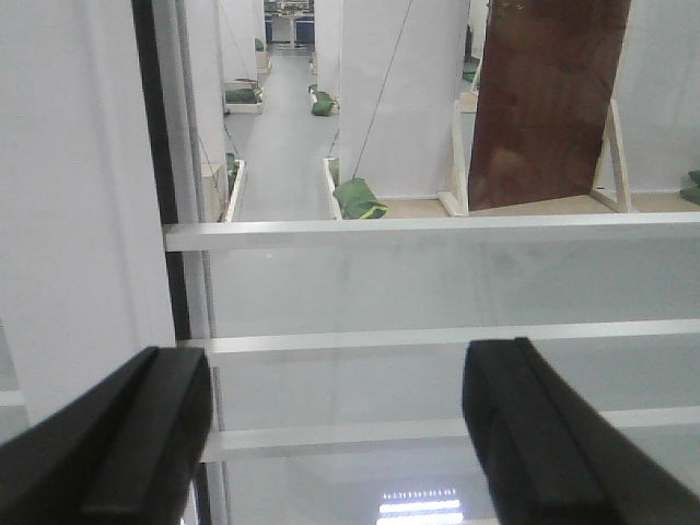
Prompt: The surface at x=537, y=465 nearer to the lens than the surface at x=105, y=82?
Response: yes

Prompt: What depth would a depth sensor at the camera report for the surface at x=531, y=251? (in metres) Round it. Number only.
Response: 0.29

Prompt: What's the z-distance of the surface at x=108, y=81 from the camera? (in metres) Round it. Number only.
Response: 0.25

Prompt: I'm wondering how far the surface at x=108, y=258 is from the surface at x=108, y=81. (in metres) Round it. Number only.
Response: 0.08

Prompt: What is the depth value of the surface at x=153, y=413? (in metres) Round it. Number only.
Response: 0.09

